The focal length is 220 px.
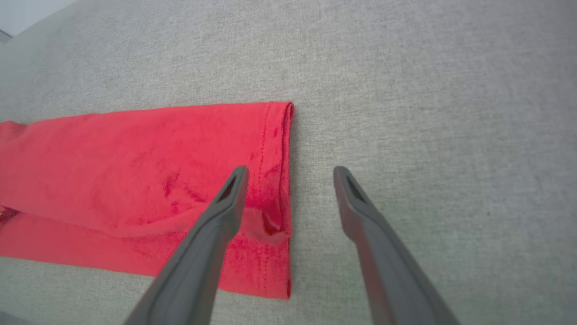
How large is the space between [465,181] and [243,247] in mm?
139

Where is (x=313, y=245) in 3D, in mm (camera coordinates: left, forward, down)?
(-16, 136, 53)

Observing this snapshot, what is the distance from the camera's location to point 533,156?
11.8cm

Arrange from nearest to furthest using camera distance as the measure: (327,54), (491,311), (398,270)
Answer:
(398,270), (491,311), (327,54)

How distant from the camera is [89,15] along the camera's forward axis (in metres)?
0.31

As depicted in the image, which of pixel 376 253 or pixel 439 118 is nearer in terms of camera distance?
pixel 376 253

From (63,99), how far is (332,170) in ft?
1.03

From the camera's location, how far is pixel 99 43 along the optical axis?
26.3 centimetres

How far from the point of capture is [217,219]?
78 millimetres

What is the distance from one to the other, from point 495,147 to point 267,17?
7.64 inches

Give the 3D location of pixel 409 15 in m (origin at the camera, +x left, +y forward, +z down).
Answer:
(-0.089, 0.159, -0.107)

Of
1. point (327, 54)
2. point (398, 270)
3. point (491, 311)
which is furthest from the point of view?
point (327, 54)

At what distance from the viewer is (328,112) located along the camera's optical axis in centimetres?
15.3

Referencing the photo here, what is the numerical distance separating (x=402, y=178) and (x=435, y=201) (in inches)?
0.85

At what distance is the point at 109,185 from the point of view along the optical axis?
17.2 centimetres

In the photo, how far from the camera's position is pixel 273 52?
178 millimetres

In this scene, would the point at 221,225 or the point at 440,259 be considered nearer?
the point at 221,225

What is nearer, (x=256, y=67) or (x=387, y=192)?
(x=387, y=192)

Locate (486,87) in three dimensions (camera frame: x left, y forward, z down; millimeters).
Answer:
(-123, 133, -45)

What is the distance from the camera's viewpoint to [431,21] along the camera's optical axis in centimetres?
15.4

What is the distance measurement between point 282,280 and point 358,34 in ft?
0.58

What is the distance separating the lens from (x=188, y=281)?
0.197ft

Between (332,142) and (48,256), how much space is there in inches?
10.64
